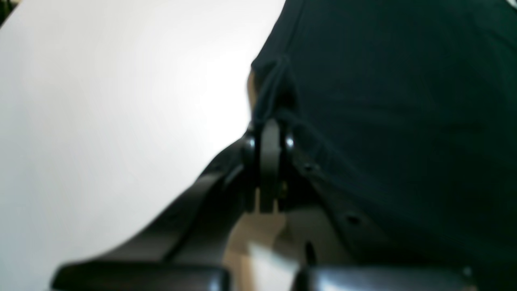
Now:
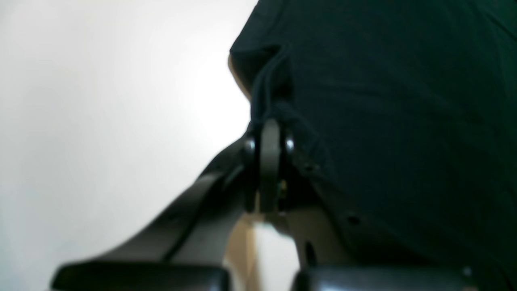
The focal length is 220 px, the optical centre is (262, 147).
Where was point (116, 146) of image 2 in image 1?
[151, 154]
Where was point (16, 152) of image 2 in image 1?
[64, 162]
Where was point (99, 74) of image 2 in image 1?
[136, 92]
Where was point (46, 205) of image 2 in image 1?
[90, 208]
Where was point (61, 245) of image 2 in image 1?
[104, 244]
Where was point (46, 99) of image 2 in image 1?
[90, 114]
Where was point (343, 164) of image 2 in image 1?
[360, 166]
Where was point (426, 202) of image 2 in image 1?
[444, 202]
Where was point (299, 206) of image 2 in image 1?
on the gripper
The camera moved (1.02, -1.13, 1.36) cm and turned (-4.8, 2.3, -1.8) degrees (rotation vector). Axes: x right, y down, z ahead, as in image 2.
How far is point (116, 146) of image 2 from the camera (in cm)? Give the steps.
In image 1: (151, 154)
Lens distortion: small
Corrected for the turn = (151, 154) rotated by (4.8, -2.3, 1.8) degrees = (140, 132)
Shift in x = 140 − 116 = 24 px
Pixels from centre = 140 − 262 = -122 px
Depth = (focal length × move right − pixels from centre × move ahead) / shift = (220 × 1.02 − (-122) × 1.36) / 24 = (224.4 − (-165.92)) / 24 = 390.32 / 24 = 16.3 cm
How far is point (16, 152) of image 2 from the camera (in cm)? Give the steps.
In image 1: (64, 162)
Lens distortion: too large to triangulate
Depth ≈ 14.8 cm
